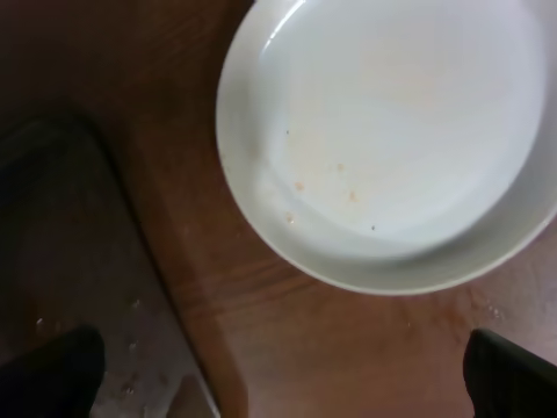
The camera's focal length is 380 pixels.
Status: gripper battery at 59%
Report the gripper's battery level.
59%

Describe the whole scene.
A white plate with a few small specks sits on a reddish-brown wooden surface. To its left is a dark, flat object with a rounded corner and some small marks or droplets on it. Dark, blurry gripper tips show at the lower left and lower right edges.

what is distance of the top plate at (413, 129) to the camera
Around 21.6 cm.

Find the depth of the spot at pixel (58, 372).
It's roughly 7.8 cm from the lens.

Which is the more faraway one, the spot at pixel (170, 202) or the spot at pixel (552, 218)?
The spot at pixel (170, 202) is farther.

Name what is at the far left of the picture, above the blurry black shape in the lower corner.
A dark, flat object with a rounded corner

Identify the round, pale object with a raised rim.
It is a white plate with a few small crumbs or specks on it.

